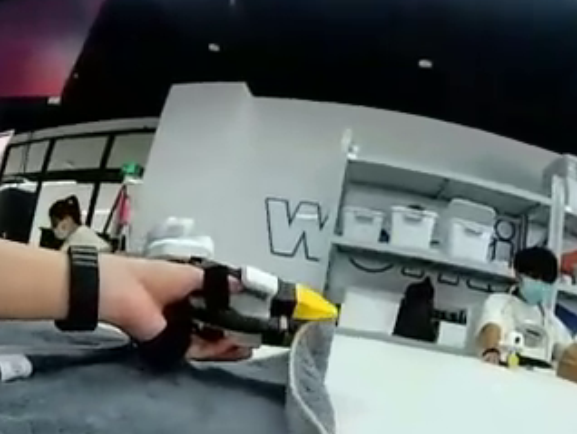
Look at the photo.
How far into the scene is the point at [48, 55], counting from the camera? Answer in a sentence. The depth is 0.73 metres.
How far back from the lens is the point at [209, 184]? Answer in a sentence. It's 3.14 metres away.
How far away from the viewer does the point at [543, 347] sit? Tell me briefly. 1.37 metres from the camera.
